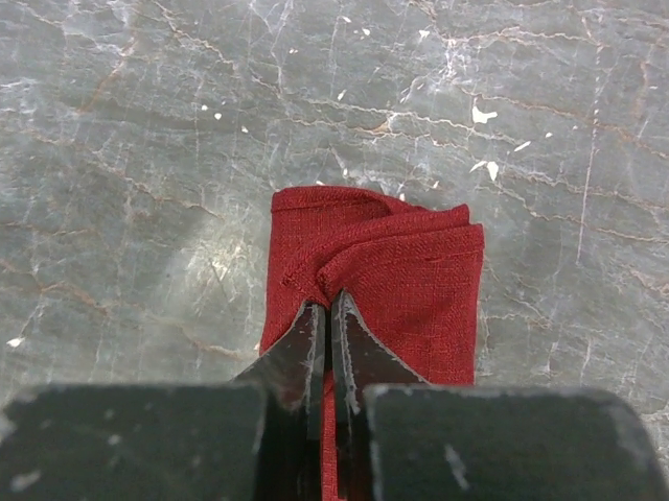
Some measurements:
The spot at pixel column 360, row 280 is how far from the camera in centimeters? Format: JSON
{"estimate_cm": 16.6}
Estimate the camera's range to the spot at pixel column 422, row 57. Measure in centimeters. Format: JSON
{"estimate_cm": 20.5}
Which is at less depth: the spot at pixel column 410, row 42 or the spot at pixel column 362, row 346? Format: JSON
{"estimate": "spot at pixel column 362, row 346"}
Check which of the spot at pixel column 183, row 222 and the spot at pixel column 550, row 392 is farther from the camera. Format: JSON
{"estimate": "spot at pixel column 183, row 222"}
